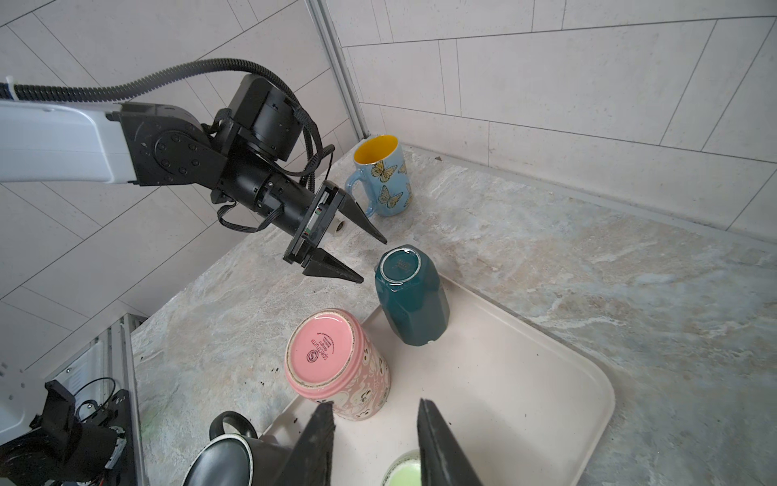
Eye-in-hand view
Query: How long is the upside-down teal mug, measured along its longest visible side?
Result: Approx. 12.4 cm
Query: Grasp planning: width of the upside-down teal mug?
Result: Approx. 7.4 cm
Query: Estimate the camera's range to the beige tray.
Result: Approx. 30.1 cm
